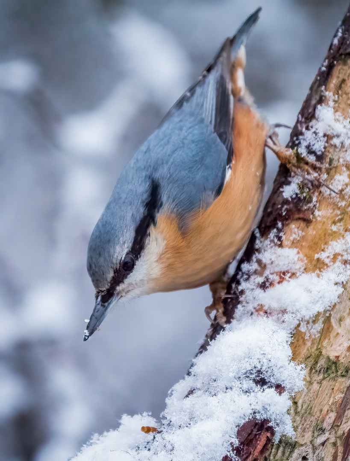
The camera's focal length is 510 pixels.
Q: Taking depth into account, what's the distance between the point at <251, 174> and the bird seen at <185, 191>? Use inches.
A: approx. 1.1 inches
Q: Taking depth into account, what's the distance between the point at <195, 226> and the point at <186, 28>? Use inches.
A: approx. 4.9 inches
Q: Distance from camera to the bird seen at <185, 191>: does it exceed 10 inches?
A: no
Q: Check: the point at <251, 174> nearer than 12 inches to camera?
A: yes
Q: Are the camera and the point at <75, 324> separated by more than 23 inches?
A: no
